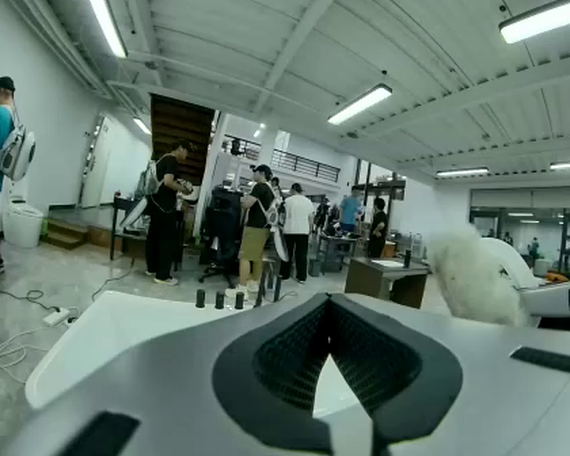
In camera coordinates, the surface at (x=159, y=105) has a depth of 3.266 m.
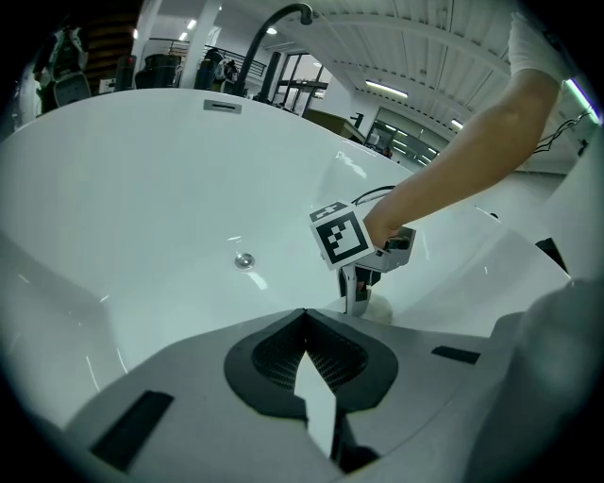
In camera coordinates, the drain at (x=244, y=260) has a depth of 0.475 m.
